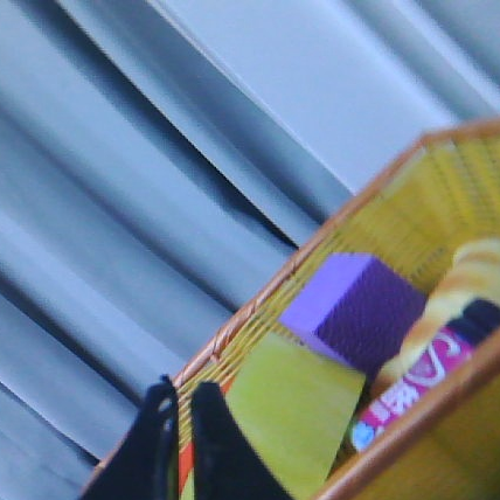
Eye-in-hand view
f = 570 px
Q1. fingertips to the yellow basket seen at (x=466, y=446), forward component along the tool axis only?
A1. I'd say 0.060 meters.

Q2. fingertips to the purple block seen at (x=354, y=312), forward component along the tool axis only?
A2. I'd say 0.204 meters.

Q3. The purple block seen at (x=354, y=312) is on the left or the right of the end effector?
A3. My answer: right.

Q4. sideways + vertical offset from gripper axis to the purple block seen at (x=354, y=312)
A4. You'd move 0.108 meters to the right and 0.071 meters down.

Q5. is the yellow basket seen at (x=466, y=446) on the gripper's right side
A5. Yes.

